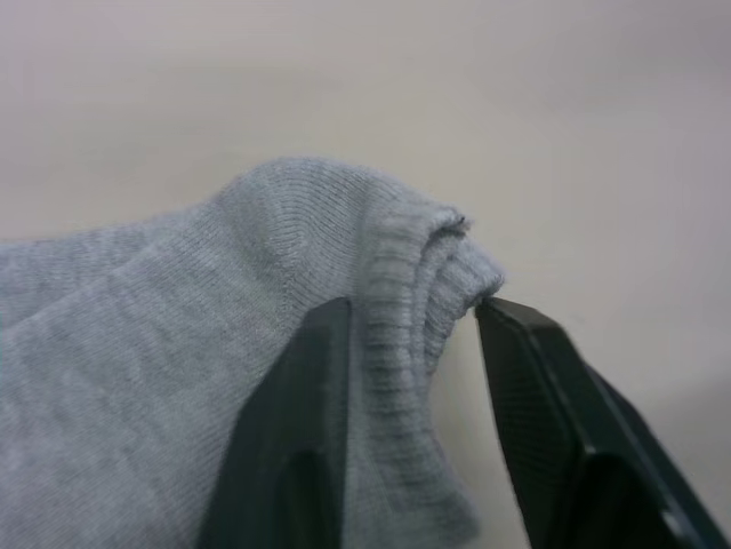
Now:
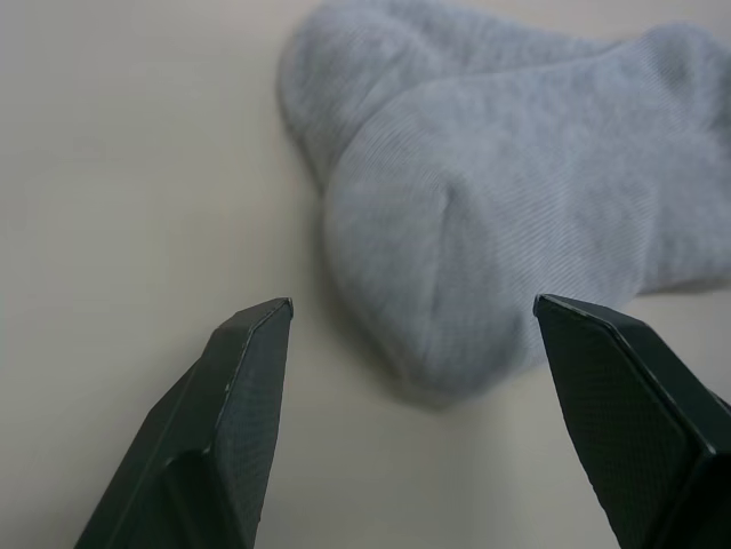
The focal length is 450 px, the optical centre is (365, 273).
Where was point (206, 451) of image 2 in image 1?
on the gripper
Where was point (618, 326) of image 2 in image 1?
on the gripper
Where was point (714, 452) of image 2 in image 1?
on the gripper
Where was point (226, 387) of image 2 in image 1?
on the gripper
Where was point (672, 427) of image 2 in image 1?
on the gripper
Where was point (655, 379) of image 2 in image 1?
on the gripper
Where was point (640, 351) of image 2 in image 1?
on the gripper
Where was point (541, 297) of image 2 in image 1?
on the gripper
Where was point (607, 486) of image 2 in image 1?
on the gripper
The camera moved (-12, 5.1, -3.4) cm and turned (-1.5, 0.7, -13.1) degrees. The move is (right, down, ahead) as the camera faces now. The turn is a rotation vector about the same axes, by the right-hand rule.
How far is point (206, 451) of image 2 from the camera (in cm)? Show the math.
Match in image 1: it moves with the camera, so can't triangulate
Depth by eye ≈ 5.7 cm
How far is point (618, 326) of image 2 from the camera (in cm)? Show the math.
Match in image 1: it moves with the camera, so can't triangulate
Depth by eye ≈ 7.3 cm
